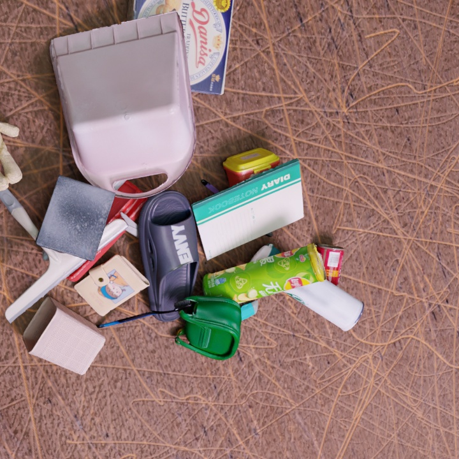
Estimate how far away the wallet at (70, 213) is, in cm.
92.3
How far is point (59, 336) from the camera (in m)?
0.98
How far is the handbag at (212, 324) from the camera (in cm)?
107.9
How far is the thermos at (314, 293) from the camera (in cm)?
113.2
